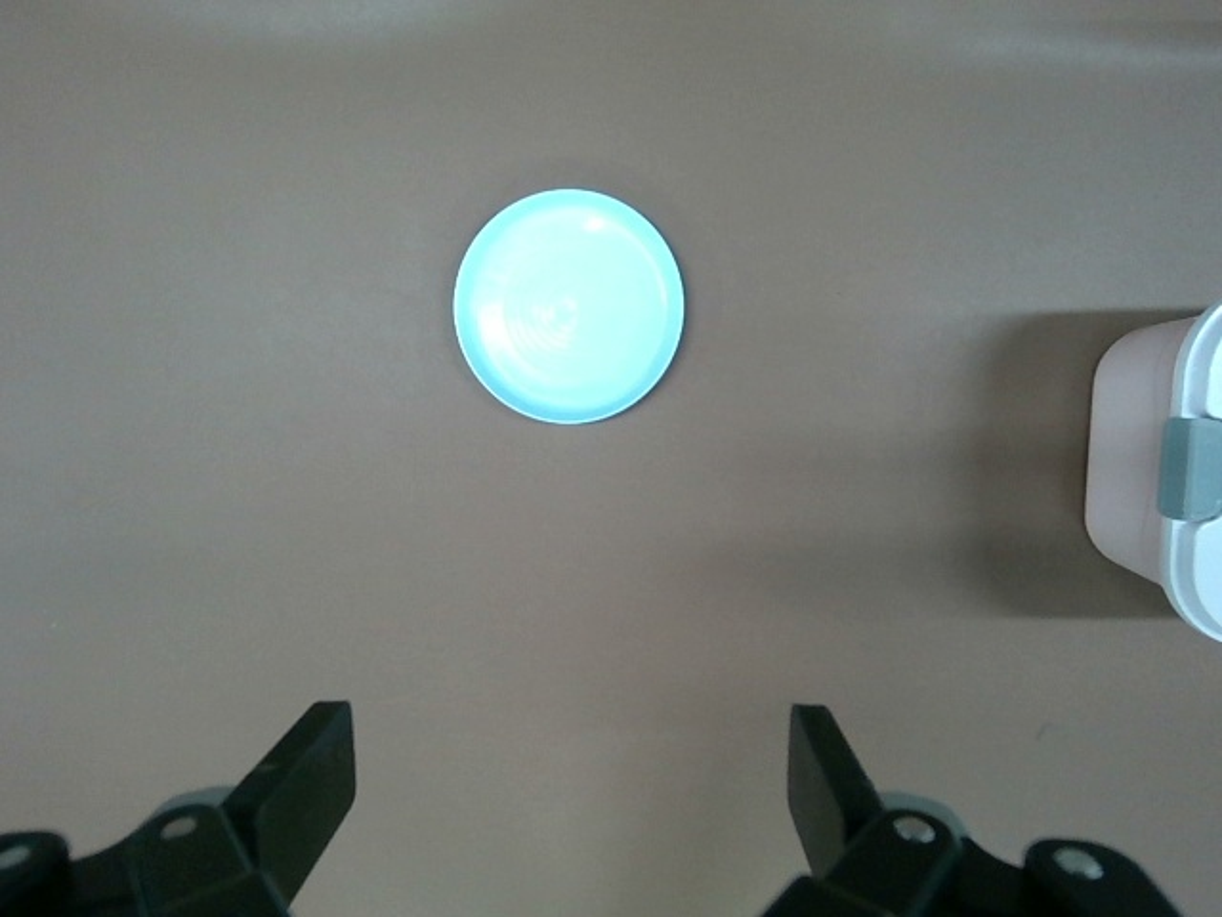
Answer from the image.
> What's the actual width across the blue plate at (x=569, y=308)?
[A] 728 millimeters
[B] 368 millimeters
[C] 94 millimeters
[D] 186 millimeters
[D] 186 millimeters
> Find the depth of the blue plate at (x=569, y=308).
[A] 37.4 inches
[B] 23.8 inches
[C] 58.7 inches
[B] 23.8 inches
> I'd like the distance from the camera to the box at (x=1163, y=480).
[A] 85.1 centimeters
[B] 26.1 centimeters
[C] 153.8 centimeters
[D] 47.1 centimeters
[D] 47.1 centimeters
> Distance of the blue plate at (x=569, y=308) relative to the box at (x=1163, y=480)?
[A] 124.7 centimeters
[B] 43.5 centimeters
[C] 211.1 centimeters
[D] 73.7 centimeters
[B] 43.5 centimeters
